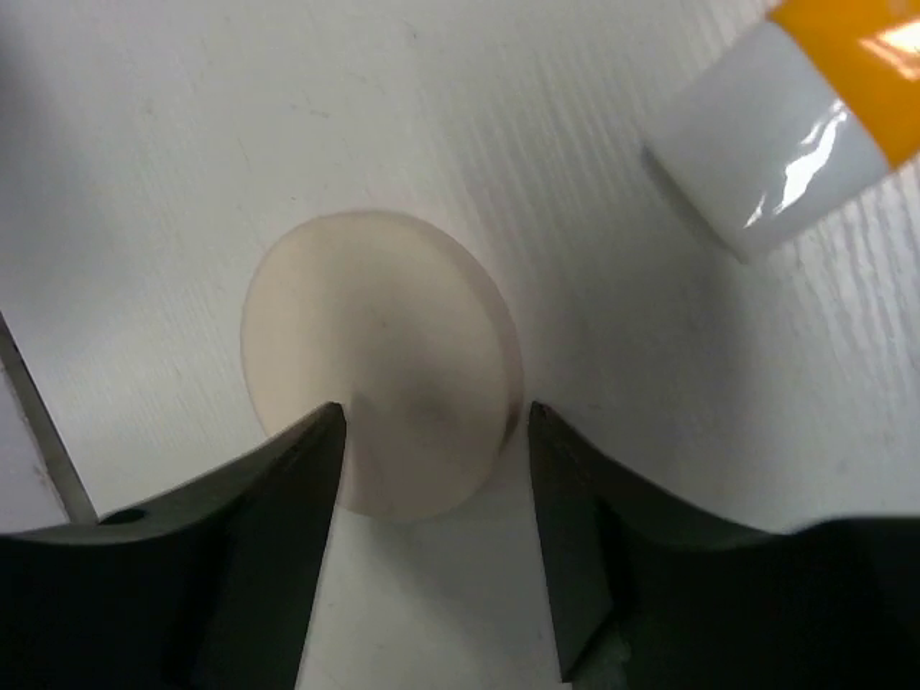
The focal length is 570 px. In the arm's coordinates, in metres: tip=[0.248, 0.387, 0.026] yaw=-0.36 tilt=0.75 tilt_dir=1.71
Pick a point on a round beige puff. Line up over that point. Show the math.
Round beige puff: pixel (367, 345)
Where the gripper would land: (436, 416)
Offset right in the picture ≈ -0.019 m
Offset up in the picture ≈ 0.017 m
Picture right, in the arm's axes = (cos(yaw), sin(yaw)) = (cos(-0.36), sin(-0.36)) = (0.936, -0.352)
Picture up, in the arm's axes = (-sin(yaw), cos(yaw)) = (0.352, 0.936)
Move = offset right × picture right + offset up × picture up = -0.019 × (0.936, -0.352) + 0.017 × (0.352, 0.936) = (-0.012, 0.023) m
Goal = tip + move = (0.248, 0.387) + (-0.012, 0.023) = (0.236, 0.410) m
Length of the move = √((-0.012)² + 0.023²) = 0.026 m
Already lined up (within 0.02 m)? 0.026 ≥ 0.02, so no
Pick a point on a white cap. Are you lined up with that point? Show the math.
White cap: pixel (762, 158)
Where the gripper would land: (436, 416)
Offset right in the picture ≈ 0.069 m
Offset up in the picture ≈ 0.062 m
Picture right, in the arm's axes = (cos(yaw), sin(yaw)) = (cos(-0.36), sin(-0.36)) = (0.936, -0.352)
Picture up, in the arm's axes = (-sin(yaw), cos(yaw)) = (0.352, 0.936)
Move = offset right × picture right + offset up × picture up = 0.069 × (0.936, -0.352) + 0.062 × (0.352, 0.936) = (0.086, 0.034) m
Goal = tip + move = (0.248, 0.387) + (0.086, 0.034) = (0.334, 0.421) m
Length of the move = √(0.086² + 0.034²) = 0.092 m
Lined up (within 0.02 m)? 0.092 ≥ 0.02, so no
